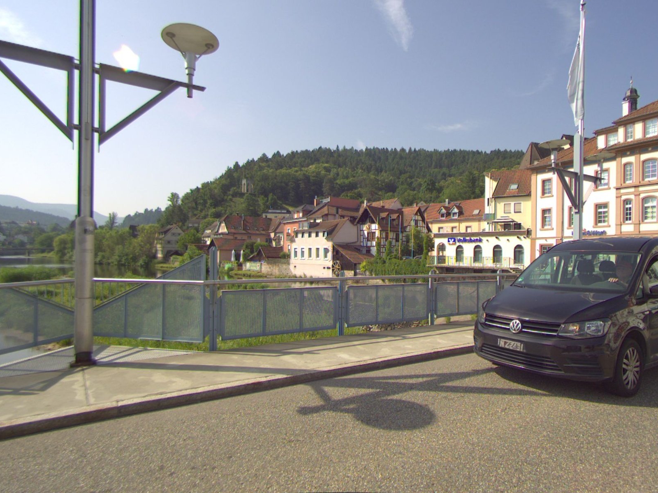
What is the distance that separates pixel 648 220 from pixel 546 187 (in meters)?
10.4

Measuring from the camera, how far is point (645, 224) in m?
31.6

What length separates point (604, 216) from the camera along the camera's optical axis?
35131mm

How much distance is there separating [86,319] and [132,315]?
30.2 inches

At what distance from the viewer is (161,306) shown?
614 cm

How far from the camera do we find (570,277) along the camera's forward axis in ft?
21.7

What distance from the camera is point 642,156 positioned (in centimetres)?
3191

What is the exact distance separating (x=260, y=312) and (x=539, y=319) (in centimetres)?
400

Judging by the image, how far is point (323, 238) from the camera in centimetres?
7001

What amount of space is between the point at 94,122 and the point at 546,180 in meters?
43.5

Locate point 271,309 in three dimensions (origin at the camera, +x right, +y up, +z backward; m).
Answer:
(-0.92, -0.97, -6.53)

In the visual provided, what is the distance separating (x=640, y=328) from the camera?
191 inches

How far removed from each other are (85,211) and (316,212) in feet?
236

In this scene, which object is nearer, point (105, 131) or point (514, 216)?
point (105, 131)

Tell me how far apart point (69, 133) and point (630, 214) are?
129ft

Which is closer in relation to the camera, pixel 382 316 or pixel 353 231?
pixel 382 316

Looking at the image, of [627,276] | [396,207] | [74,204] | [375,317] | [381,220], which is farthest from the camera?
[396,207]

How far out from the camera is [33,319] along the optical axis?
19.1 ft

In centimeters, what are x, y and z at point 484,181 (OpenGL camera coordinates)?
(2490, 999, -6378)

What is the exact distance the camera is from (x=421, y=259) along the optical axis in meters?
53.1

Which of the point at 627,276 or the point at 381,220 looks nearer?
the point at 627,276

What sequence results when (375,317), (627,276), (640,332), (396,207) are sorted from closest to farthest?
(640,332) < (627,276) < (375,317) < (396,207)

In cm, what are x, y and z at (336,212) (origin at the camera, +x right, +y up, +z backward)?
(146, 639, -7821)
